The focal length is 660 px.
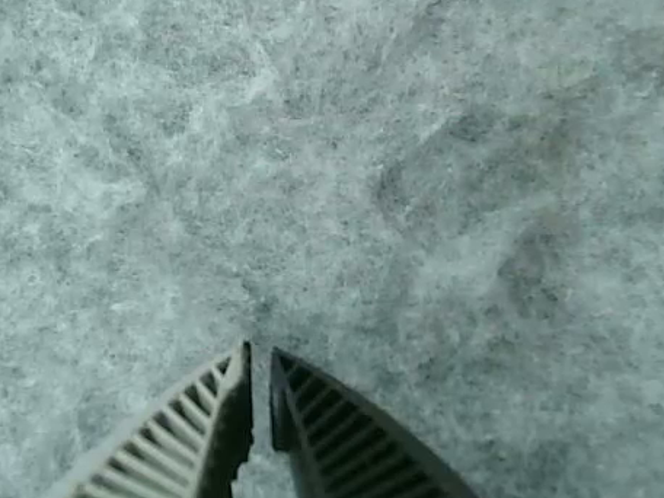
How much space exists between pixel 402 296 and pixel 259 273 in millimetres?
32

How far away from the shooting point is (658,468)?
134 mm

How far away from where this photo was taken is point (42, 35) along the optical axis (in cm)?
16.2

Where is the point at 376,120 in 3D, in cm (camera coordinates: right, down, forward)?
(1.0, -3.0, 15.5)

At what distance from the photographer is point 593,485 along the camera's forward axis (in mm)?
133

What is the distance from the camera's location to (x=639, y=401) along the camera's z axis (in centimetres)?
13.8

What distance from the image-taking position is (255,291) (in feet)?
0.474

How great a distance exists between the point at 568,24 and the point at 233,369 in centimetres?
11.5

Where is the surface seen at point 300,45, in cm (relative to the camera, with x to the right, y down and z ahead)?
(-0.7, -4.8, 16.0)

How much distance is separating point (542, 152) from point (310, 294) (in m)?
0.063

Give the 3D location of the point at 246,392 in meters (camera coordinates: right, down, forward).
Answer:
(-0.016, 0.027, 0.122)

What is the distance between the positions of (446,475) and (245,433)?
0.043 m

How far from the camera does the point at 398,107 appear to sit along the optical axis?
0.156 metres

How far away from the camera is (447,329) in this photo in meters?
0.142

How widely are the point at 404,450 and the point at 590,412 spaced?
0.059 meters

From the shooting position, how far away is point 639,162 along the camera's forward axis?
0.154 metres

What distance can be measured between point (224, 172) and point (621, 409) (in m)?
0.101

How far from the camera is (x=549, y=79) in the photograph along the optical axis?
15.9cm
